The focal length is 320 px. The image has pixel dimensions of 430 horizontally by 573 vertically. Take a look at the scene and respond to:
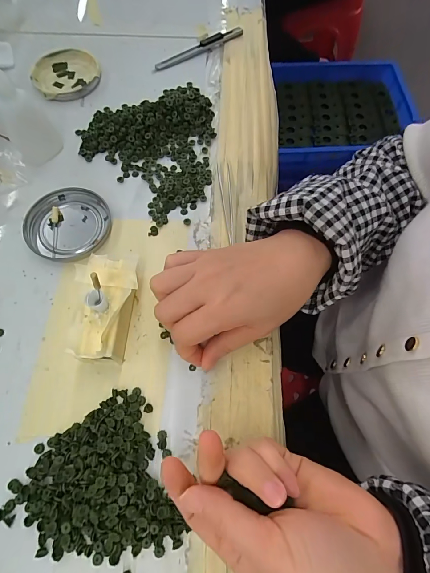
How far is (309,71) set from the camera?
102.3cm

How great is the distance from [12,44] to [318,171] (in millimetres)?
774

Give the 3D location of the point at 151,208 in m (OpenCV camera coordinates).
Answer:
(-0.064, -0.078, 0.318)

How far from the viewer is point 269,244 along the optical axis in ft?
0.82

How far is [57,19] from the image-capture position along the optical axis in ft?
1.47

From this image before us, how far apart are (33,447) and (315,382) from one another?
1.460ft

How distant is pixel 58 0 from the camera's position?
18.47 inches

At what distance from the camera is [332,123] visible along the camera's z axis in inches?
38.28

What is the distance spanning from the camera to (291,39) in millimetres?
1087

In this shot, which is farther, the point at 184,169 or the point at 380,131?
the point at 380,131

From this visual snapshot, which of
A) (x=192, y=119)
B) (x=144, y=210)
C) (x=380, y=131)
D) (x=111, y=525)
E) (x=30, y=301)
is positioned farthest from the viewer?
(x=380, y=131)

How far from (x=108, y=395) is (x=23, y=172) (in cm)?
24.8

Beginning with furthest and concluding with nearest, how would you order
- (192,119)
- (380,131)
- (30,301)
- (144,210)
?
(380,131)
(192,119)
(144,210)
(30,301)

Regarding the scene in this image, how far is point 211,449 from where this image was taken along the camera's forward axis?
0.17 metres

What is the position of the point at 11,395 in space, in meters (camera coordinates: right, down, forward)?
(-0.162, 0.087, 0.252)

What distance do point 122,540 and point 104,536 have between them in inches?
0.49

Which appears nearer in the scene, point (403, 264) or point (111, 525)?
point (111, 525)

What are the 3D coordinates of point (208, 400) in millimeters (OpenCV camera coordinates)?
(-5, 91, 252)

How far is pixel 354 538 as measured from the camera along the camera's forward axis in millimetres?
162

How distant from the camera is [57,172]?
1.095ft

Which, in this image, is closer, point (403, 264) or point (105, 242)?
point (403, 264)

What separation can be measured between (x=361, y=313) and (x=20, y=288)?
326 millimetres
